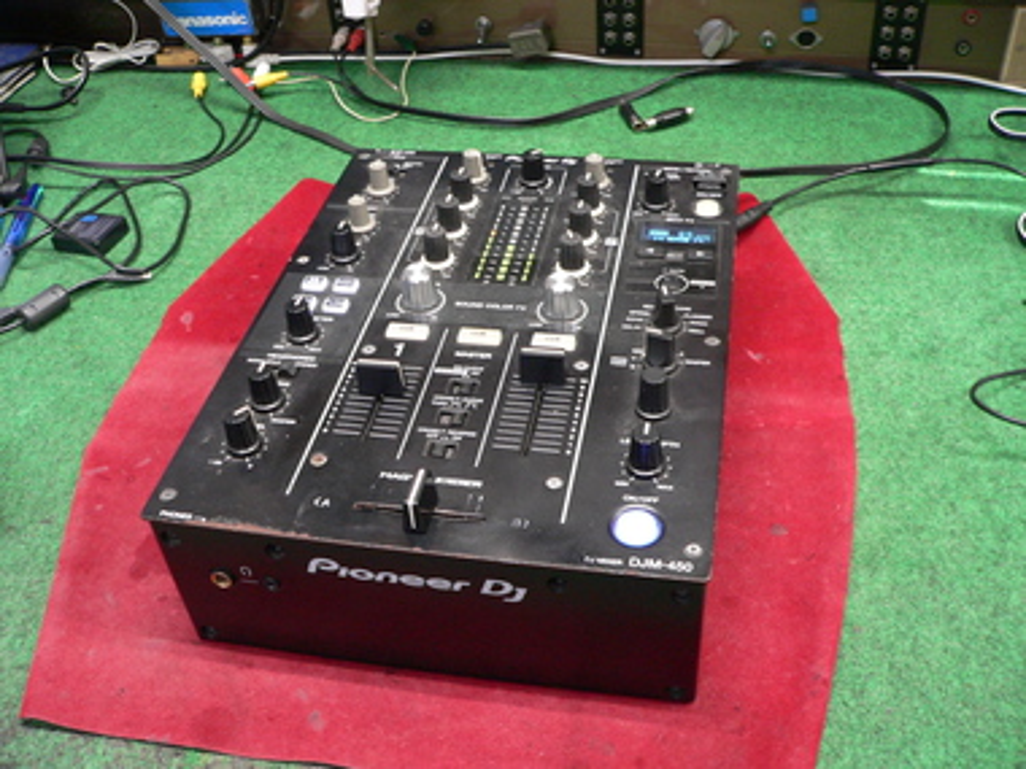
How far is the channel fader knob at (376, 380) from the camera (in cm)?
48.0
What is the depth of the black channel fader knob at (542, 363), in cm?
47.9
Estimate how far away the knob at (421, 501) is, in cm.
42.2
